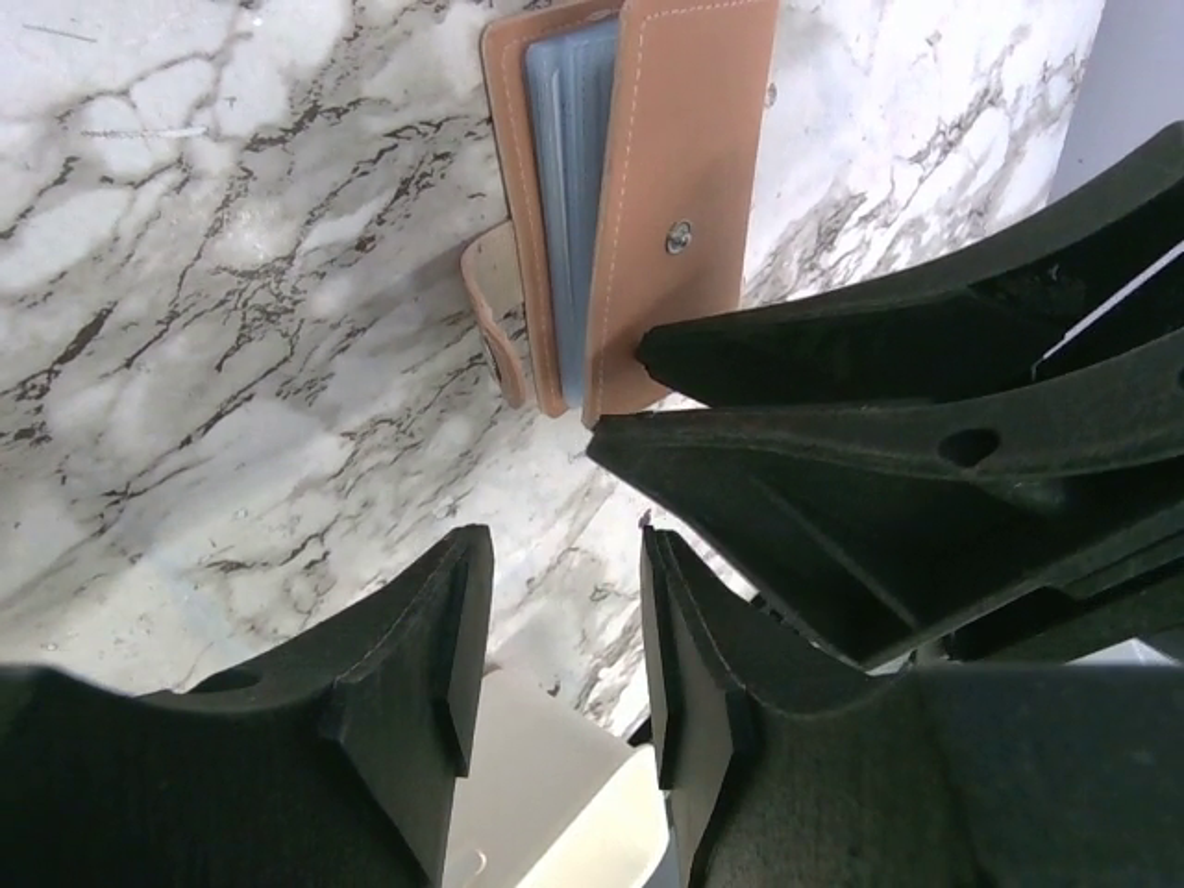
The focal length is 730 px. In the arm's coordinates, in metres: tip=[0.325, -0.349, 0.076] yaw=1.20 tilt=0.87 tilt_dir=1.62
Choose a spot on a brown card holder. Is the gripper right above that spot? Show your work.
Brown card holder: pixel (692, 60)
Going straight down, the gripper lands at: (404, 447)
Offset right in the picture: about 0.058 m
Offset up in the picture: about 0.085 m
Picture right, in the arm's axes = (cos(yaw), sin(yaw)) = (cos(1.20), sin(1.20)) = (0.362, 0.932)
Picture up, in the arm's axes = (-sin(yaw), cos(yaw)) = (-0.932, 0.362)
Move = offset right * picture right + offset up * picture up = 0.058 * (0.362, 0.932) + 0.085 * (-0.932, 0.362) = (-0.058, 0.085) m
Target = tip + move = (0.325, -0.349) + (-0.058, 0.085) = (0.267, -0.264) m
Length of the move = sqrt((-0.058)^2 + 0.085^2) = 0.103 m
Lined up (within 0.02 m)? 0.103 >= 0.02, so no
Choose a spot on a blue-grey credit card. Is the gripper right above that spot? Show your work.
Blue-grey credit card: pixel (568, 65)
Going straight down, the gripper lands at: (404, 447)
Offset right in the picture: about 0.044 m
Offset up in the picture: about 0.084 m
Picture right, in the arm's axes = (cos(yaw), sin(yaw)) = (cos(1.20), sin(1.20)) = (0.362, 0.932)
Picture up, in the arm's axes = (-sin(yaw), cos(yaw)) = (-0.932, 0.362)
Move = offset right * picture right + offset up * picture up = 0.044 * (0.362, 0.932) + 0.084 * (-0.932, 0.362) = (-0.062, 0.071) m
Target = tip + move = (0.325, -0.349) + (-0.062, 0.071) = (0.263, -0.278) m
Length of the move = sqrt((-0.062)^2 + 0.071^2) = 0.094 m
Lined up (within 0.02 m)? 0.094 >= 0.02, so no
